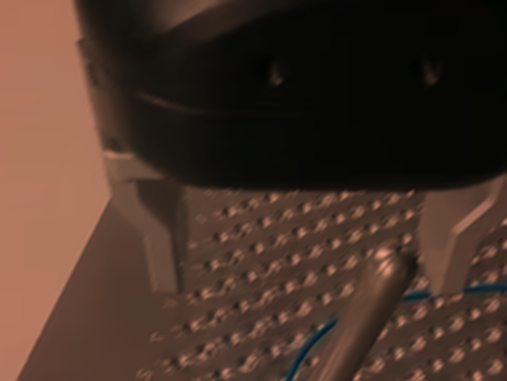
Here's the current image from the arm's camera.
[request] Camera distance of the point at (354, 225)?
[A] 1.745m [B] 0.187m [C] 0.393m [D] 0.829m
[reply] [C]
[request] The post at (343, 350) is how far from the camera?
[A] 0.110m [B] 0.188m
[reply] [B]
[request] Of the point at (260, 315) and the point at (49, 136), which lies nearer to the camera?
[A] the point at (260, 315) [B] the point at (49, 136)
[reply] [A]
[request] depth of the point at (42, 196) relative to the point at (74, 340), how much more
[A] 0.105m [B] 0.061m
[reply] [B]
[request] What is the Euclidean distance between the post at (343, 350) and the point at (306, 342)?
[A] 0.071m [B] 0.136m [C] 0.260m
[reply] [B]
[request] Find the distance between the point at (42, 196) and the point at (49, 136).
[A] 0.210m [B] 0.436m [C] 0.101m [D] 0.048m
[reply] [D]
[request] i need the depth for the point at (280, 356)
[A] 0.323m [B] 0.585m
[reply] [A]
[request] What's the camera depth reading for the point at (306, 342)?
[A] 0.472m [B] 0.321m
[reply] [B]
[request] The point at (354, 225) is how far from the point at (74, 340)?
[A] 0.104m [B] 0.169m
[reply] [B]
